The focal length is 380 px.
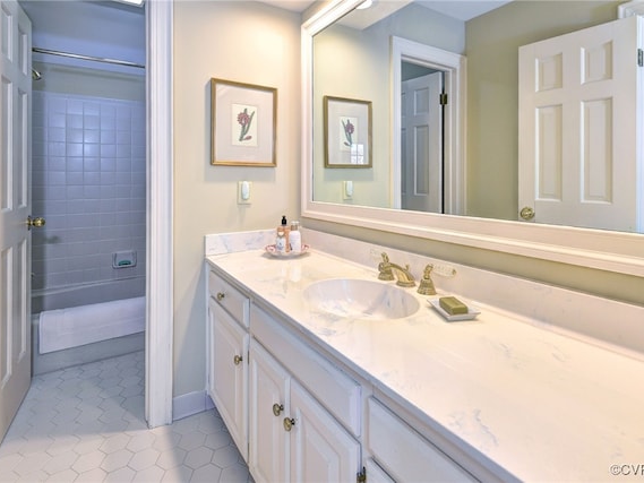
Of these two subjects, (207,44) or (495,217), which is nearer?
(495,217)

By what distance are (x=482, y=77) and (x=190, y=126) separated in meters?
1.26

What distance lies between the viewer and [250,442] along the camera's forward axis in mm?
1347

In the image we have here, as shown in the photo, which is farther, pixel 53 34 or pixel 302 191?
pixel 53 34

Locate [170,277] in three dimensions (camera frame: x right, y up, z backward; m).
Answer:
(-0.71, -0.17, -1.77)

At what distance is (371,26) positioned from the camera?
64.0 inches

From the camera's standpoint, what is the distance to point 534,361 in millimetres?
761

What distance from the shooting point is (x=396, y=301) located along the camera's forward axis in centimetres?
127

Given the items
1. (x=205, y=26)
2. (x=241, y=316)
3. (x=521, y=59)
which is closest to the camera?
(x=521, y=59)

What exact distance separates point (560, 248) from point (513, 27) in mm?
634

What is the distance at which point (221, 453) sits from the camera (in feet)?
5.37

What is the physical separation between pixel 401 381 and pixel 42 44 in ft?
10.8

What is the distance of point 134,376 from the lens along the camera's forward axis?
2279 mm

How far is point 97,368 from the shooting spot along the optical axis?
7.78 ft

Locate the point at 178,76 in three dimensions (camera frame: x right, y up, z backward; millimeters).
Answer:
(-652, 749, -1729)

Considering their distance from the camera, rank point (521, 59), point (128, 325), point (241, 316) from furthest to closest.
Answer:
1. point (128, 325)
2. point (241, 316)
3. point (521, 59)

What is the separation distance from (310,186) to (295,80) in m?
0.57

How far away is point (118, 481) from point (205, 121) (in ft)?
5.11

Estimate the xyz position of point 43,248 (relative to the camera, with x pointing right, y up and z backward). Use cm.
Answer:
(-208, -5, -283)

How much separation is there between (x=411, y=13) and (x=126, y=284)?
114 inches

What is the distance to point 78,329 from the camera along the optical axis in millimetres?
2363

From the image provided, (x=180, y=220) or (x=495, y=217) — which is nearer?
(x=495, y=217)

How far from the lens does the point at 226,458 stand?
1606 mm
